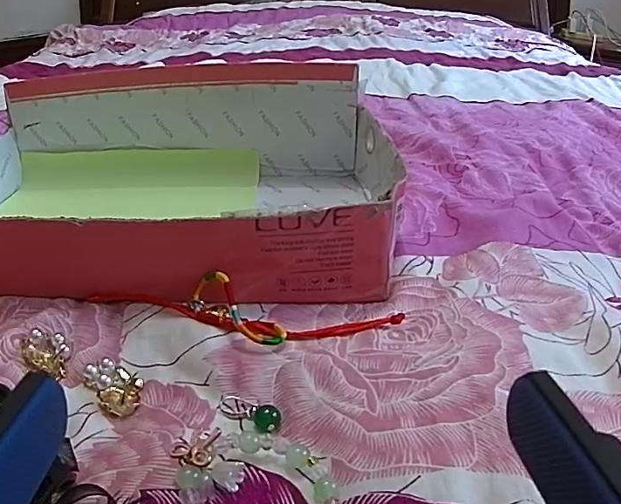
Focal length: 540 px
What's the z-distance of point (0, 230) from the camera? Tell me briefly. Depth: 0.23 m.
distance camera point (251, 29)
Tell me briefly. Somewhere near 1.44 m.
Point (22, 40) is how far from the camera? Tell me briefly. Point (22, 40) sits about 1.69 m away.
